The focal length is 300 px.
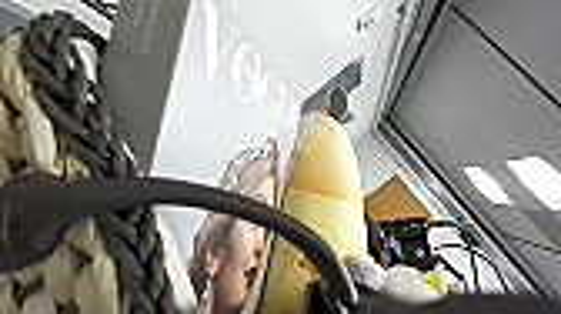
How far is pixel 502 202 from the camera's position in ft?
9.074

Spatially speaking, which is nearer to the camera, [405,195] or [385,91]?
[385,91]

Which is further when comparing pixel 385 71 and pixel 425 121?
pixel 425 121

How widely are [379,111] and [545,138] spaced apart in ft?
4.476

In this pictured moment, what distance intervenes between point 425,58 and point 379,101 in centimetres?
53.6

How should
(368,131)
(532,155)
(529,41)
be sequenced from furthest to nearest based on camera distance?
(368,131) > (532,155) > (529,41)

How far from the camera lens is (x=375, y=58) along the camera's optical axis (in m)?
1.793

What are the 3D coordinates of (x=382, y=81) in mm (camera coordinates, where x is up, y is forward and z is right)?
(646, 2311, 818)

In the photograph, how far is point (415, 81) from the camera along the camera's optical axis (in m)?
2.661

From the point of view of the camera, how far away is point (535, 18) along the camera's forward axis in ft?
4.470

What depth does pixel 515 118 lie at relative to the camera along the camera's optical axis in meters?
1.912

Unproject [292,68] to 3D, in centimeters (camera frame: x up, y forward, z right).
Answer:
(42.2, 130.5, 6.8)

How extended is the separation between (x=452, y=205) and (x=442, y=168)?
45.2cm

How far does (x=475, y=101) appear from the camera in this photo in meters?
2.148

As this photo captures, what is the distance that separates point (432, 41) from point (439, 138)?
123.2 cm

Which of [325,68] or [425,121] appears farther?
[425,121]

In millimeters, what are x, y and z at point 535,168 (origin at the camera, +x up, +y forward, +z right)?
(-23, 2069, 1806)

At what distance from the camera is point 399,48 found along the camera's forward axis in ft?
5.884

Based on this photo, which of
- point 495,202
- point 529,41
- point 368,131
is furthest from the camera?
point 368,131

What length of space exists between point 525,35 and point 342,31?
0.957 meters

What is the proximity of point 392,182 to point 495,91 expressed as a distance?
1857 millimetres

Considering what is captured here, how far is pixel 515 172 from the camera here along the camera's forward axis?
228.2 cm

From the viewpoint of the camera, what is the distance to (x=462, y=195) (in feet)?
11.447
